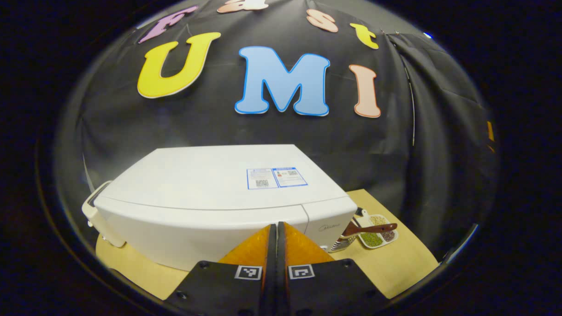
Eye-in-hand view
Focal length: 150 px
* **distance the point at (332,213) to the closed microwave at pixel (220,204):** 5 inches
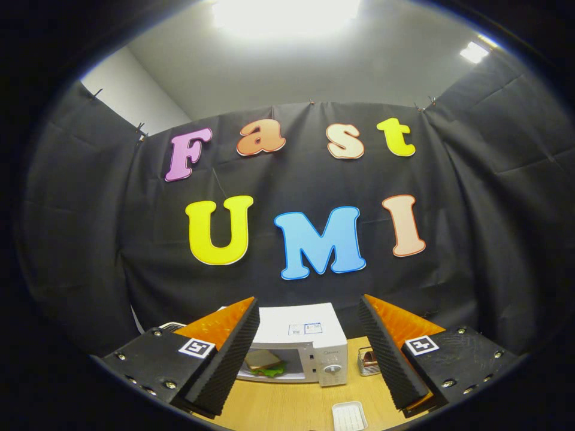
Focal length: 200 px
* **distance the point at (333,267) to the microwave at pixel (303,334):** 14 inches
